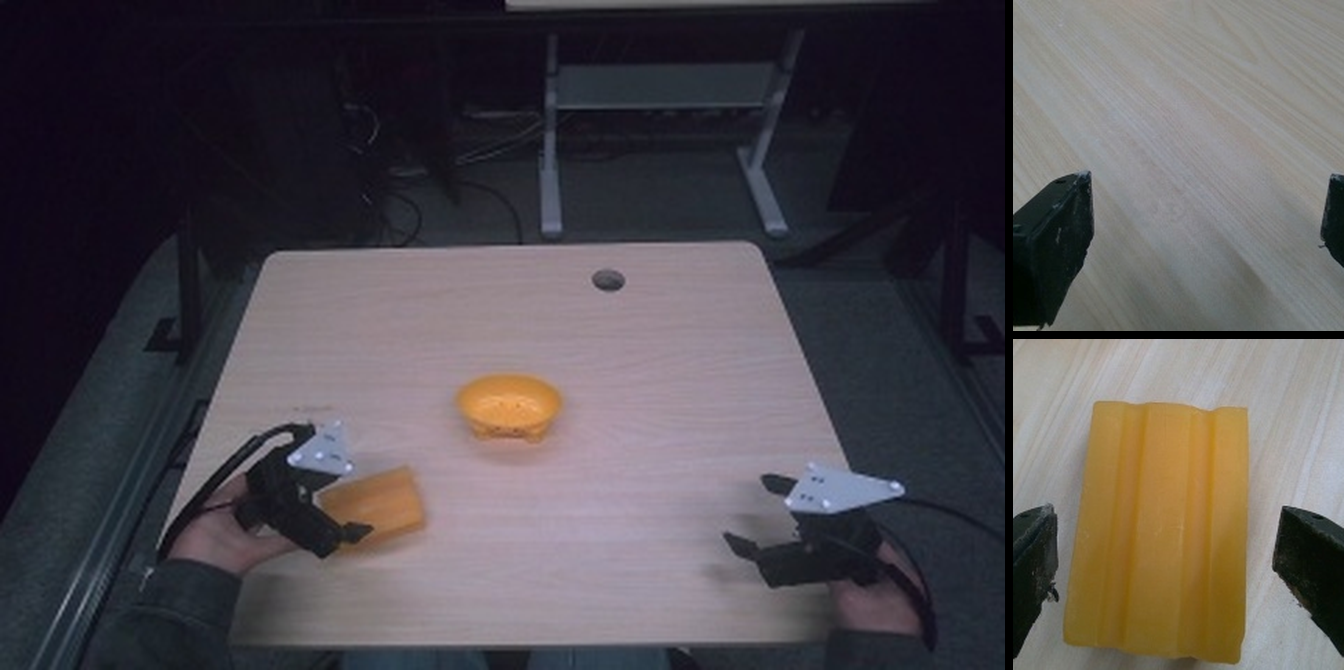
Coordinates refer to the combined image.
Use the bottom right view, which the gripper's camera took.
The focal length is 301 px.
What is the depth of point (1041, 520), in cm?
8.5
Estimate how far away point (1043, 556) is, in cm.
8.5
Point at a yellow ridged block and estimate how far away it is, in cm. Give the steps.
Location: (1161, 527)
Endpoints: (1151, 654), (1174, 403)
Apparent size = sqrt((1174 - 1151)**2 + (654 - 403)**2) = 252 px
Real size ~ 10.4 cm
Depth = focal length * real size / apparent size = 301 * 10.4 / 252 = 12.4 cm
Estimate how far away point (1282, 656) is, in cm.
13.7
